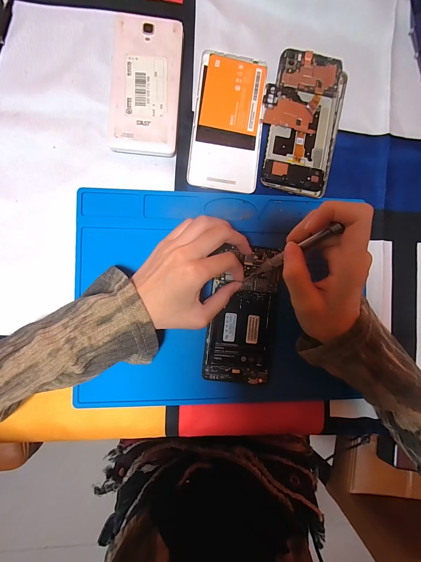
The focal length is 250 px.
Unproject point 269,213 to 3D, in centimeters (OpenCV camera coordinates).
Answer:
(6.6, -7.6, 28.2)

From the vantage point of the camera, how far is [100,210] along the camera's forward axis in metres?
0.267

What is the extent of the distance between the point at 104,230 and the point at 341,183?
0.905 feet

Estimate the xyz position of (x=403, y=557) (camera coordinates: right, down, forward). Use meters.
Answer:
(0.359, 0.513, 0.467)

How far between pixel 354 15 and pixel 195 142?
0.781ft

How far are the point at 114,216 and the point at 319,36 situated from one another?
0.315 metres

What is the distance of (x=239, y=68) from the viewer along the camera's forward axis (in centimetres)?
28.0

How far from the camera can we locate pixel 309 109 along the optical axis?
0.281 meters

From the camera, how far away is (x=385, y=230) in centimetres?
29.5

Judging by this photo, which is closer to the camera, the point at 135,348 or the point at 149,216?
the point at 135,348

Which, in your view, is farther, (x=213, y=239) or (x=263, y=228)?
(x=263, y=228)

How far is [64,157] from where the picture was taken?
0.267m

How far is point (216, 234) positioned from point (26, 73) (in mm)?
269

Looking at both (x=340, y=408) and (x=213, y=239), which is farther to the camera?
(x=340, y=408)

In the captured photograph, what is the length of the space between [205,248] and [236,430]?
20.9cm

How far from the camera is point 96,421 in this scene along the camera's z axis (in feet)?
0.871

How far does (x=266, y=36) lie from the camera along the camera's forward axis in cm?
29.1

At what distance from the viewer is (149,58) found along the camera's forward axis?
264 millimetres

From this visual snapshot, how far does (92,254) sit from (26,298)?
0.286ft

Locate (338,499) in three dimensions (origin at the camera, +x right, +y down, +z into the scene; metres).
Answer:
(0.322, 0.548, 0.633)

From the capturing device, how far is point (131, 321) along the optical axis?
221 mm
